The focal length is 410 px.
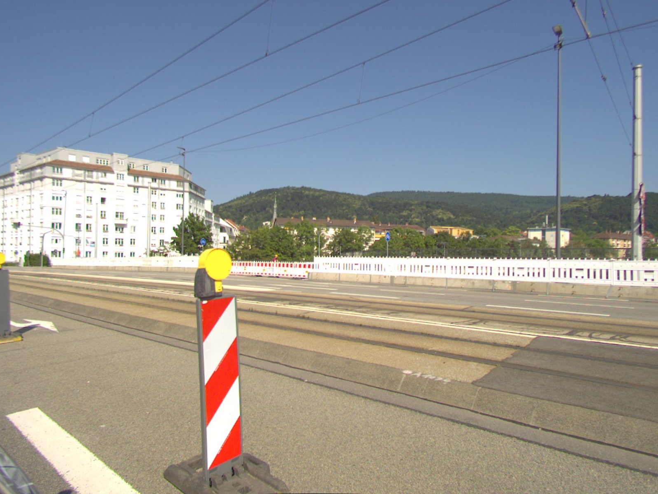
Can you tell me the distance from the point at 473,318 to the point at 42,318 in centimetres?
949

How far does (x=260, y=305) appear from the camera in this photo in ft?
33.1

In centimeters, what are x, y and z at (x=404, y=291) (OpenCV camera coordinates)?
(331, 192, 1826)

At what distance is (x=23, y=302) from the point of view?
39.7 ft

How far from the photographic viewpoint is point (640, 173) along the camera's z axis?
18.3 meters

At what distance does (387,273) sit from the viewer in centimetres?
2209

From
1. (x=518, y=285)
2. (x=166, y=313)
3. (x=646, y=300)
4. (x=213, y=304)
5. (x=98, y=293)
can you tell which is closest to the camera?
(x=166, y=313)

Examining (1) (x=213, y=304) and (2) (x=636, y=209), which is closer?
(1) (x=213, y=304)

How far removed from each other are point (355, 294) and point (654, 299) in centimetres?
1051

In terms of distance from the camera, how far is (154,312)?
8.91m

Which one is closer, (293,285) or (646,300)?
(646,300)

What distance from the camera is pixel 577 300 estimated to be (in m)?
14.9

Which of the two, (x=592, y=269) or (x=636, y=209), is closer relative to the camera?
(x=592, y=269)

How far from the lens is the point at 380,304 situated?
1080cm

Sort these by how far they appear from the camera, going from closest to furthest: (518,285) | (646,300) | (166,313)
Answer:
1. (166,313)
2. (646,300)
3. (518,285)

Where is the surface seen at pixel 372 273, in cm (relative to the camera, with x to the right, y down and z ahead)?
(238, 139, 2263)

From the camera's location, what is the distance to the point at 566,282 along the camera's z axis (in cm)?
1680

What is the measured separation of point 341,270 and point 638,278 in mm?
13686

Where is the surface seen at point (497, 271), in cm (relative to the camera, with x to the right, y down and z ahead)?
(752, 108, 1859)

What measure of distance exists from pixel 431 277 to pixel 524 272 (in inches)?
168

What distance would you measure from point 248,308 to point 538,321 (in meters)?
6.03

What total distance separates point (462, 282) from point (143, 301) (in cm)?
1402

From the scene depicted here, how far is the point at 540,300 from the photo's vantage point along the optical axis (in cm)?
1452
